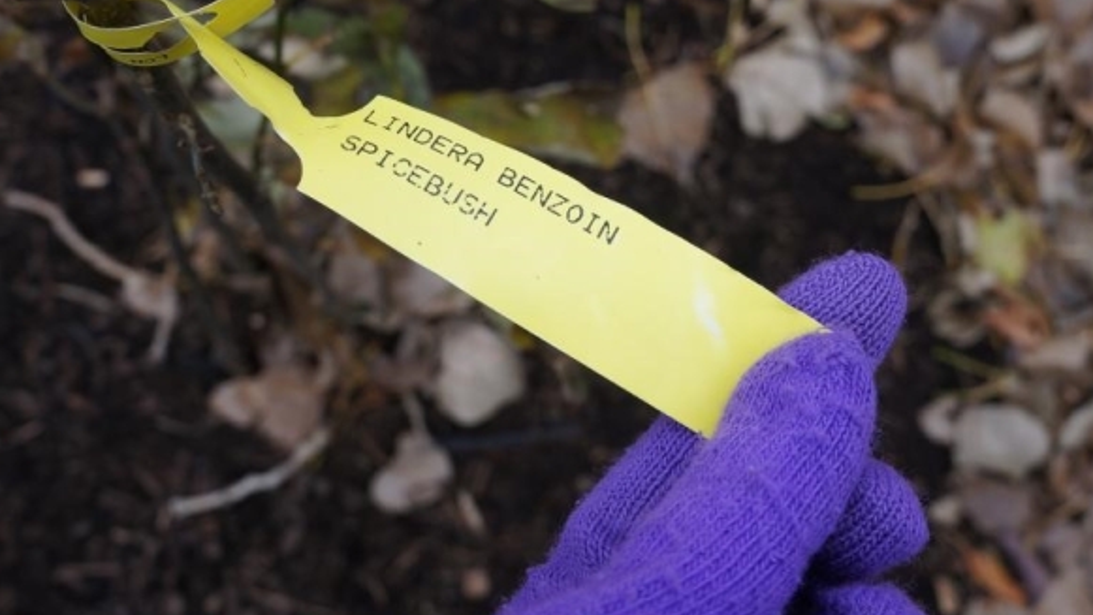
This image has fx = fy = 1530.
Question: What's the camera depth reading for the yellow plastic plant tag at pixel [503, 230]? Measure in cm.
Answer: It's roughly 28.9 cm from the lens.

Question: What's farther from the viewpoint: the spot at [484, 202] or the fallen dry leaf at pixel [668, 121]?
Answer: Farther: the fallen dry leaf at pixel [668, 121]

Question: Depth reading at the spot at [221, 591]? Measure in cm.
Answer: It's 50.2 cm away.

